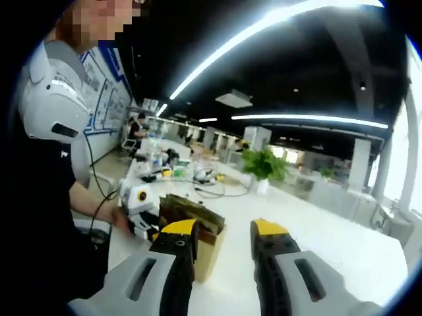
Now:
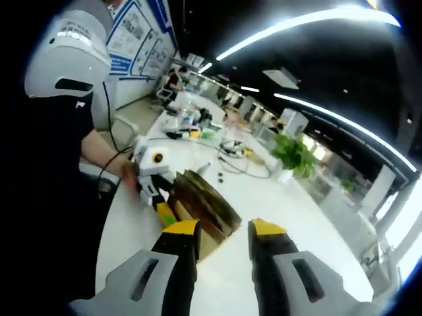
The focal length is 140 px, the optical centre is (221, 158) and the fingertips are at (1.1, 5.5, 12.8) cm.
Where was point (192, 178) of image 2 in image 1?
[174, 198]
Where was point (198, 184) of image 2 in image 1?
[180, 202]
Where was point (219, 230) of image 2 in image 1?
[209, 232]
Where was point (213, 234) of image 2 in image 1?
[205, 239]
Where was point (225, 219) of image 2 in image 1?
[211, 220]
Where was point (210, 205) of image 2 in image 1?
[194, 212]
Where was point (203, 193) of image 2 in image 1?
[187, 207]
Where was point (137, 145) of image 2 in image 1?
[122, 187]
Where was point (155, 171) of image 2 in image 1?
[142, 208]
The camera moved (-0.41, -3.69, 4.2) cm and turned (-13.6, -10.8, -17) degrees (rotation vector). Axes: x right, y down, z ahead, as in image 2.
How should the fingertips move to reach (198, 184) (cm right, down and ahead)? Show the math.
Match in image 1: (180, 202)
Lens distortion: small
Without the rotation = (180, 202) rotated by (13.6, 10.8, 17) degrees = (203, 158)
Disparity in y = 158 - 184 = -26 px
Pixels from centre = 158 - 158 = 0 px
Depth = (focal length * move down - pixels from centre * move ahead) / disparity = (140 * (-3.69) - 0 * 4.2) / (-26) = (-516.6 - 0) / (-26) = -516.6 / (-26) = 19.9 cm
Right of the camera ~ -3.4 cm
Down from the camera ~ 3.8 cm
Offset = (right, down, depth) - fingertips = (-3.4, 3.8, 19.9) - (1.1, 5.5, 12.8) = (-4.5, -1.7, 7.1) cm
Between the fingers? no
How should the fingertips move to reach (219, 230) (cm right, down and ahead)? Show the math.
Match in image 1: (209, 232)
Lens distortion: small
Without the rotation = (209, 232) rotated by (13.6, 10.8, 17) degrees = (221, 191)
Disparity in y = 191 - 230 = -39 px
Pixels from centre = 191 - 158 = 33 px
Depth = (focal length * move down - pixels from centre * move ahead) / disparity = (140 * (-3.69) - 33 * 4.2) / (-39) = (-516.6 - 138.6) / (-39) = -655.2 / (-39) = 16.8 cm
Right of the camera ~ -0.3 cm
Down from the camera ~ 9.5 cm
Offset = (right, down, depth) - fingertips = (-0.3, 9.5, 16.8) - (1.1, 5.5, 12.8) = (-1.4, 4.0, 4.0) cm
Between the fingers? no
